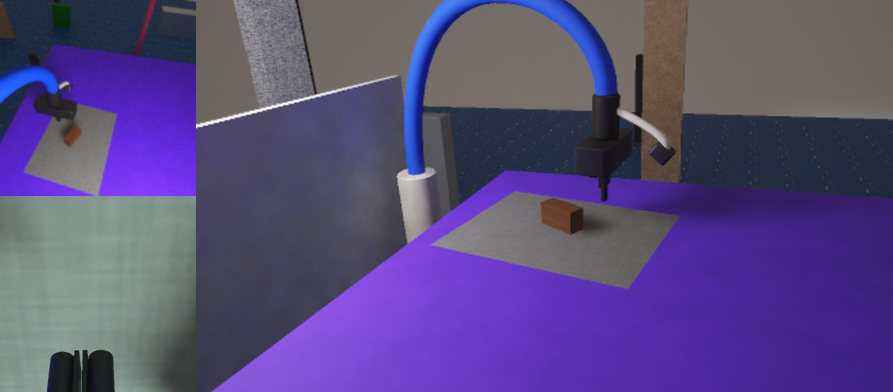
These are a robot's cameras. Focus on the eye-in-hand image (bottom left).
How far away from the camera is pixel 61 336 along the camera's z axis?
0.166 m

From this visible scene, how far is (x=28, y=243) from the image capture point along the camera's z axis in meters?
0.141

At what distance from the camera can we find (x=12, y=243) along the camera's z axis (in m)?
0.141

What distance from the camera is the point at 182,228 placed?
138 millimetres

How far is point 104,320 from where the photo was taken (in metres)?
0.161

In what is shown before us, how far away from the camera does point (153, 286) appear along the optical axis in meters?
0.152

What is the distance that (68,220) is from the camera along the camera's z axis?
0.136 meters
